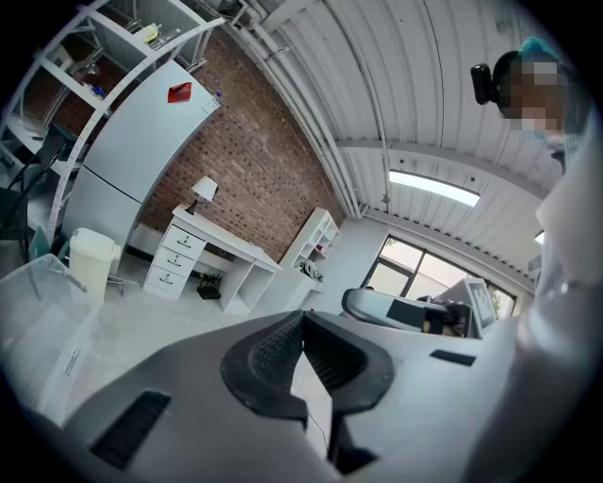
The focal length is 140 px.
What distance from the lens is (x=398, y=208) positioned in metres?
2.756

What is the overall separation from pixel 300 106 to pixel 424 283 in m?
4.001

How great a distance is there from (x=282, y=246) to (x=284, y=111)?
2118 millimetres

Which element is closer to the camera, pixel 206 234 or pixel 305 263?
pixel 206 234

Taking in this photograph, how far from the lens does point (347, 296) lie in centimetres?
13.6

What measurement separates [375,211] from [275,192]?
259.3 centimetres

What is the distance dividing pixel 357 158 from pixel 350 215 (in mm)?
1583

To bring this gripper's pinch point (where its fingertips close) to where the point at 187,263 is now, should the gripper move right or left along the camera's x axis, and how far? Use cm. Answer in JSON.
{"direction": "left", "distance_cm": 95.2}

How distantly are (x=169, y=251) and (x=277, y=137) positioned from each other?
6.015ft

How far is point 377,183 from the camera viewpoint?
2541 mm

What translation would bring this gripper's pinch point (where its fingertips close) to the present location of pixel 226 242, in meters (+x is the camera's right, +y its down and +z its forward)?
(-0.657, -0.021, 1.031)

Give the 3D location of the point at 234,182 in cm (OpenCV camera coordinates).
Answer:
(-81.9, -68.3, 155.7)

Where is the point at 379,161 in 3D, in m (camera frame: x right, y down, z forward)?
(1.296, -1.304, 2.058)

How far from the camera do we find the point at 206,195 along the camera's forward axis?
1.098 m

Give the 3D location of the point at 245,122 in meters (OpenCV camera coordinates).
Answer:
(-0.668, -1.380, 1.335)

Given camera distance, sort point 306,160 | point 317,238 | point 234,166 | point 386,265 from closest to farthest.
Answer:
point 234,166 → point 306,160 → point 317,238 → point 386,265

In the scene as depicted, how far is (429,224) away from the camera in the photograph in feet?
8.076

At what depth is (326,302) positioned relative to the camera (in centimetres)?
304.2

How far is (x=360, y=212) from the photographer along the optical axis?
3.250 m

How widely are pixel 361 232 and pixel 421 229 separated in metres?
1.411

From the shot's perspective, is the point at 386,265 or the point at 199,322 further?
the point at 386,265

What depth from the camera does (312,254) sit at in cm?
339.5

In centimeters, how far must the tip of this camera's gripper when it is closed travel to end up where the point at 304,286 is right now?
225.7

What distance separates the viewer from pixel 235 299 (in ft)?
5.106

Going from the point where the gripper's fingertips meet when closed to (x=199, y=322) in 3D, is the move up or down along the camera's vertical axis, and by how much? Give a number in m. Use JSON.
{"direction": "down", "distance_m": 0.660}

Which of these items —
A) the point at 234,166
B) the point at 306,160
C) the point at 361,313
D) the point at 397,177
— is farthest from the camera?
the point at 306,160

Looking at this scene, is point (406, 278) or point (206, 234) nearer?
point (206, 234)
